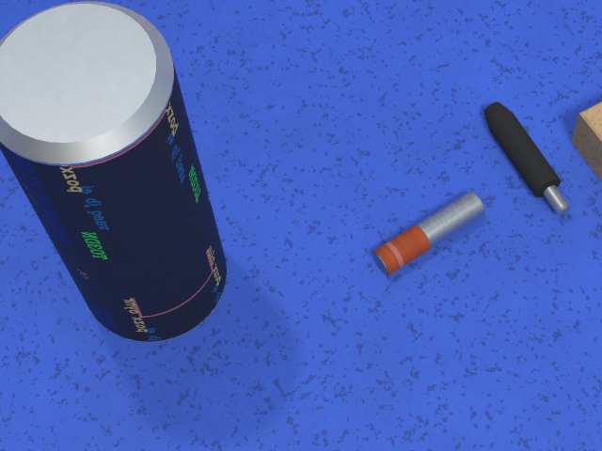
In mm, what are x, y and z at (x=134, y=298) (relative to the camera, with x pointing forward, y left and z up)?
(376, 54, -24)

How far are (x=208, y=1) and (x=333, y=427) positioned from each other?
193mm

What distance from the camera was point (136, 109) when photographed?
0.300 meters

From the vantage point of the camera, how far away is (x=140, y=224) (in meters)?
0.335

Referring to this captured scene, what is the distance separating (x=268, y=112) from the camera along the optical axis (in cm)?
45.7

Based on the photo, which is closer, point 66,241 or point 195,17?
point 66,241

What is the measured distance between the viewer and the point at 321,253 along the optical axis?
0.427 m

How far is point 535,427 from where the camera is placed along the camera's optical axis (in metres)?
0.393

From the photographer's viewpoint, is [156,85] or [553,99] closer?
[156,85]

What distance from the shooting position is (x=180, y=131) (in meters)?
0.323

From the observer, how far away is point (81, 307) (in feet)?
1.387

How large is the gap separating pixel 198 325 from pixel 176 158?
0.334ft

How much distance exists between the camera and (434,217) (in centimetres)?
42.0

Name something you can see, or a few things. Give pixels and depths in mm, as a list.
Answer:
- battery (428, 233): 417 mm
- can (112, 166): 304 mm

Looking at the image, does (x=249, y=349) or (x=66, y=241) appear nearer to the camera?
(x=66, y=241)

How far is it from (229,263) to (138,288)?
6.4cm

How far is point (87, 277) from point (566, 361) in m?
0.168

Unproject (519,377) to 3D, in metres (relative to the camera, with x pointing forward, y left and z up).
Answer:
(0.401, -0.076, -0.053)
